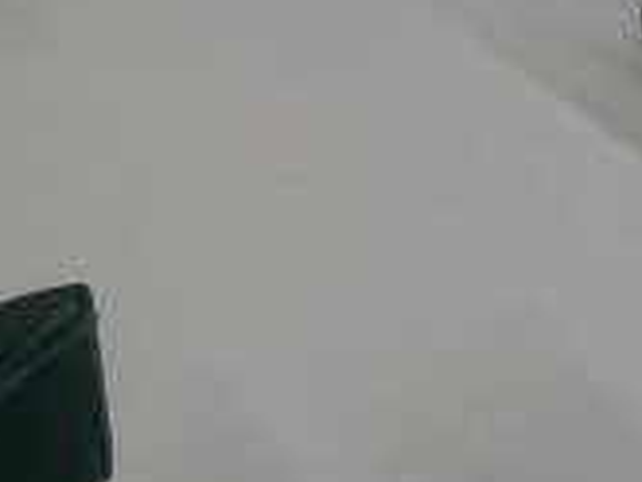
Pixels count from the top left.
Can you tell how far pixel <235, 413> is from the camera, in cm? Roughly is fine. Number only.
17
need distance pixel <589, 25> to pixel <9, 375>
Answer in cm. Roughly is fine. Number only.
24
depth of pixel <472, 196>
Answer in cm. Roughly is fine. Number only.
21
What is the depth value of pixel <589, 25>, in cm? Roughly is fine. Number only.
27
